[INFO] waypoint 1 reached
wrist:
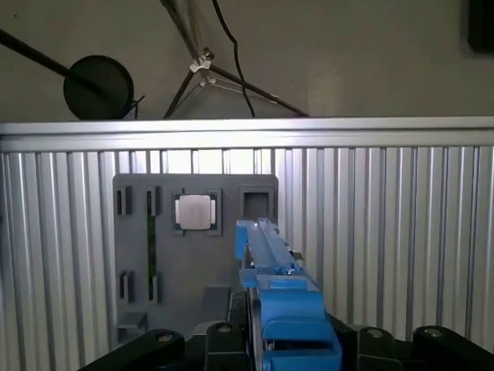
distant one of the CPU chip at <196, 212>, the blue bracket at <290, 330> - the CPU chip
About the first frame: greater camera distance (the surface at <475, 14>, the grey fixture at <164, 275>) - the surface at <475, 14>
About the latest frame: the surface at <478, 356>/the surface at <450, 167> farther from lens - the surface at <450, 167>
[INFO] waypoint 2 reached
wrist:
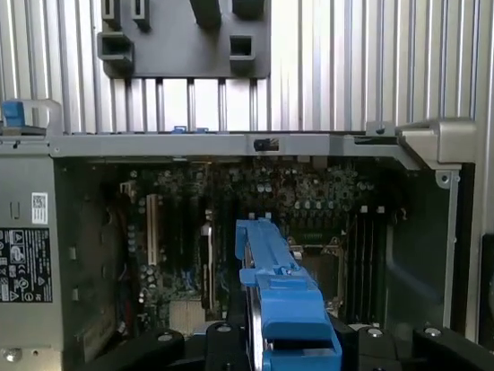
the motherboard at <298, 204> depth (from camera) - 0.42 m
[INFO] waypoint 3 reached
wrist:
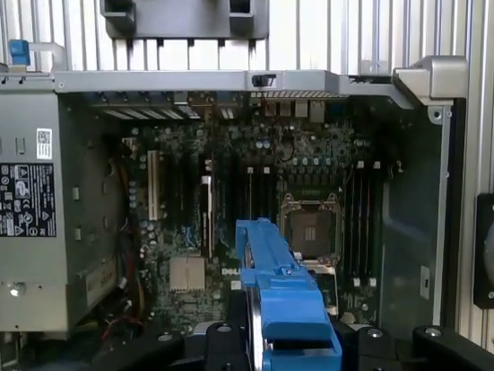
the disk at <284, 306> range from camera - 0.10 m
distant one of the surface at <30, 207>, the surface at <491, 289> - the surface at <491, 289>
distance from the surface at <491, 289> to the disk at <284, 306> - 0.50 m
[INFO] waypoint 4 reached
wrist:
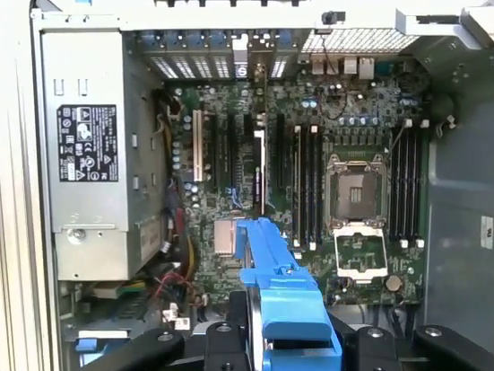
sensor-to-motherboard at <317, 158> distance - 0.44 m
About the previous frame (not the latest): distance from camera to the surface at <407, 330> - 0.38 m
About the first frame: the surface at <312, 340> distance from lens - 0.10 m
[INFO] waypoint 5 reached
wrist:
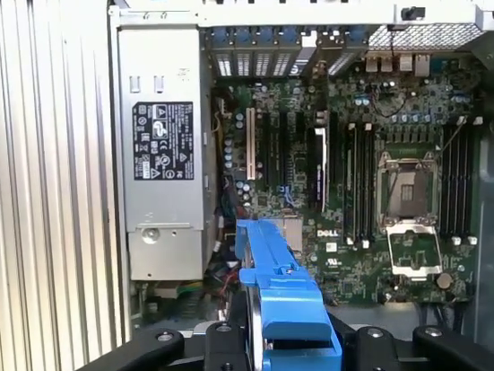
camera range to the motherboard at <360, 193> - 0.44 m
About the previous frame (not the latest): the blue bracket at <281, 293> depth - 0.11 m
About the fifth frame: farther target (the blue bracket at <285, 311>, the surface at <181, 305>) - the surface at <181, 305>
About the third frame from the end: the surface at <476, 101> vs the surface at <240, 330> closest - the surface at <240, 330>
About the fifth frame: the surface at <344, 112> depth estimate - 0.43 m
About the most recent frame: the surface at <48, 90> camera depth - 0.45 m
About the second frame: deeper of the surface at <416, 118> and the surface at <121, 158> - the surface at <416, 118>
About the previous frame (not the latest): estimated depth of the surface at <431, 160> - 0.44 m
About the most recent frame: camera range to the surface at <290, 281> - 0.11 m
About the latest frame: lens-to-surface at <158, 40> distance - 0.28 m
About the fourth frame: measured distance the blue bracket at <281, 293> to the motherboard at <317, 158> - 0.35 m
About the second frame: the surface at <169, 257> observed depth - 0.43 m
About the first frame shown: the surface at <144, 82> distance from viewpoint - 1.27 m
